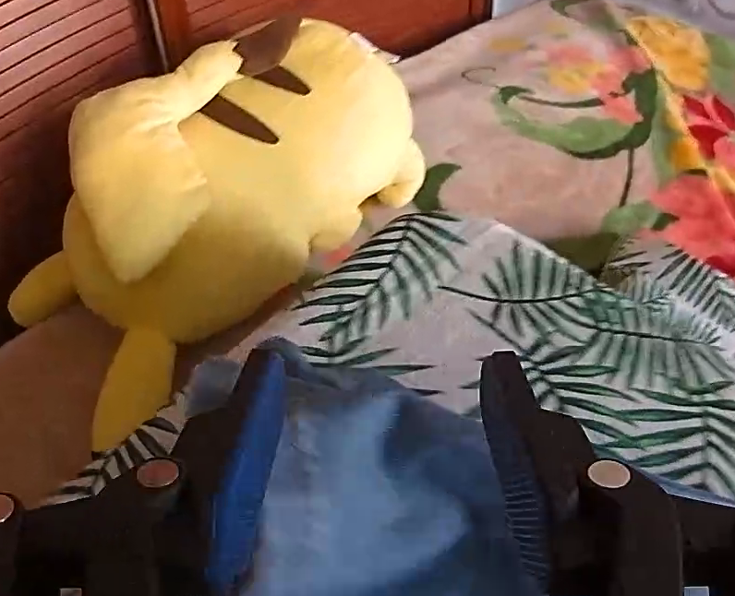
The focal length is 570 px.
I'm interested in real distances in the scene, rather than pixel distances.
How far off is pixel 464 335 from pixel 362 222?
0.327 m

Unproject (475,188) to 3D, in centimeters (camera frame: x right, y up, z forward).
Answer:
(13.3, 13.3, 70.0)

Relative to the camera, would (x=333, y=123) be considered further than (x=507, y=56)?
No

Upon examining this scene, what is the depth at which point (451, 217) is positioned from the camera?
40.1 cm

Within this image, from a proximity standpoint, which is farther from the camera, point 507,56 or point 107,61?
point 507,56

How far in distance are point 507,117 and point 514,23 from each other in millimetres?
365

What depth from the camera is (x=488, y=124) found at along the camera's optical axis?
76.7 centimetres

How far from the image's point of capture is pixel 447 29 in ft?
3.423

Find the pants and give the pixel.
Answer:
(388, 563)

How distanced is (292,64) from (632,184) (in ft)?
1.627

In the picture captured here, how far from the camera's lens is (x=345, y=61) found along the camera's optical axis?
0.575m

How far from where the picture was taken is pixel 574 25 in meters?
0.998

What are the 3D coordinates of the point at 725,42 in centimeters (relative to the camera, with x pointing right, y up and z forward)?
(75.5, 51.5, 97.5)

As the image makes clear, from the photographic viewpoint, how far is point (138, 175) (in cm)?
47.6

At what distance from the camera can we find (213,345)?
1.836 feet

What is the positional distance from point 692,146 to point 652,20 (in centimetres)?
39.4

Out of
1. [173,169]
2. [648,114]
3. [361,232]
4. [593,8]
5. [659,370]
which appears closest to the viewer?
[659,370]

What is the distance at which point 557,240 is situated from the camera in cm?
67.7
